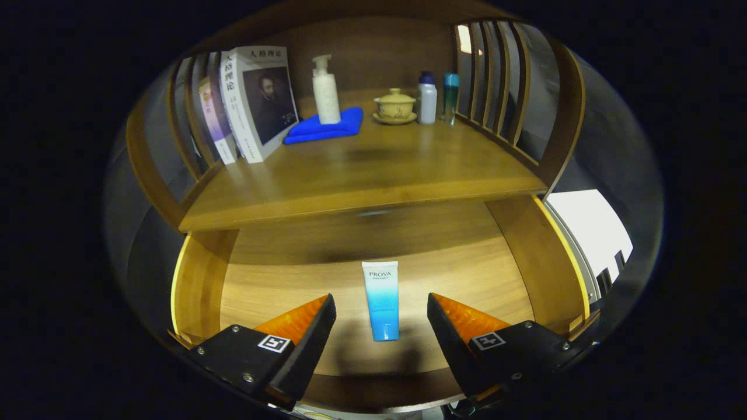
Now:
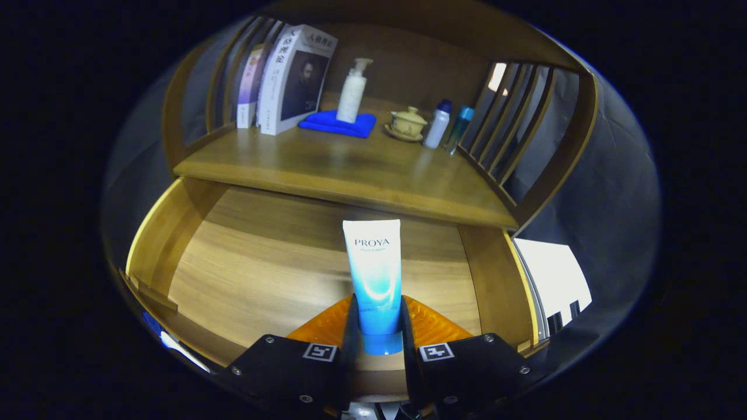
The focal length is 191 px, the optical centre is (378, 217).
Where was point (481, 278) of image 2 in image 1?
[520, 251]
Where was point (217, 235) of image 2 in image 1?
[245, 275]
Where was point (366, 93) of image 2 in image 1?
[340, 88]
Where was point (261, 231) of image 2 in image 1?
[287, 257]
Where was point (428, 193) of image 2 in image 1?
[441, 178]
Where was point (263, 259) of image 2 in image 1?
[298, 284]
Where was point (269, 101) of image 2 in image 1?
[241, 129]
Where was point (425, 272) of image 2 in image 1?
[461, 258]
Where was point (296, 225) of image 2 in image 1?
[320, 242]
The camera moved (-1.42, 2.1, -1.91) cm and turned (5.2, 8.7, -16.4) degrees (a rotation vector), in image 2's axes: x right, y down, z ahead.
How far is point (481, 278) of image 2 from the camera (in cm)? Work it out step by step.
Match in image 1: (520, 251)
Lens distortion: too large to triangulate
Estimated depth ≈ 26.0 cm
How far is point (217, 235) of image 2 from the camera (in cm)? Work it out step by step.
Match in image 1: (245, 275)
Lens distortion: too large to triangulate
Estimated depth ≈ 22.1 cm
